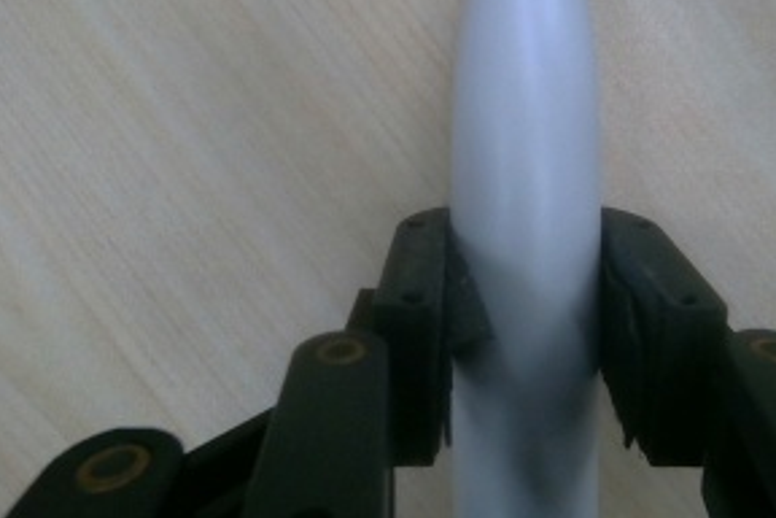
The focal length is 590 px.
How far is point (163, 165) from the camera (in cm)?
11.3
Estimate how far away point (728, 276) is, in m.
0.112
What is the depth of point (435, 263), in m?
0.080
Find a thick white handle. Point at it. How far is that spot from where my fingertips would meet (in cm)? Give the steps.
Where the fingertips would meet: pixel (514, 249), depth ≈ 11.2 cm
Thick white handle: pixel (526, 120), depth ≈ 8.2 cm
Ahead = object depth − fingertip depth = 8.2 − 11.2 = -3.0 cm
Right of the fingertips ≈ -0.1 cm
Down from the fingertips ≈ -2.0 cm
Total distance = √(ahead² + right² + down²) = √((-3.0)² + (-0.1)² + (-2.0)²) = 3.6 cm
